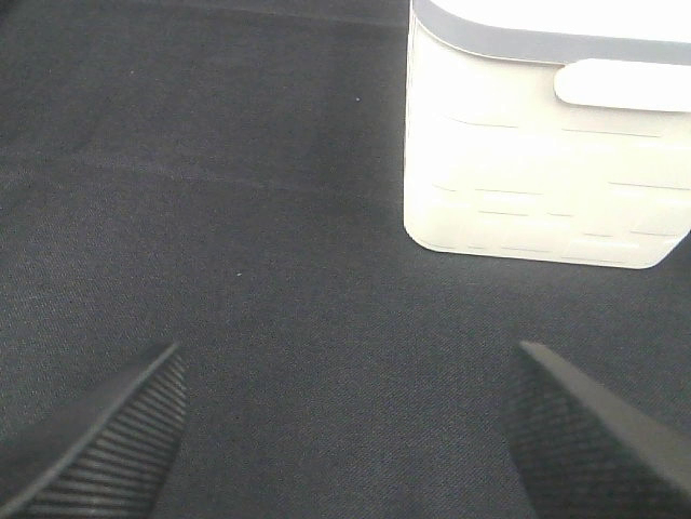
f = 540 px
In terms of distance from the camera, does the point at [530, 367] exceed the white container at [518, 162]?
no
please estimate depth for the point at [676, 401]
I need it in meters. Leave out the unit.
0.365
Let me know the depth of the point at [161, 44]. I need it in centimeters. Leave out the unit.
58.6
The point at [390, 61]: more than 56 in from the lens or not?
no
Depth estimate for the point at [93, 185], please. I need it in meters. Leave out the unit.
0.464
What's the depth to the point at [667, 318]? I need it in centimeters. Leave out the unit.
40.6
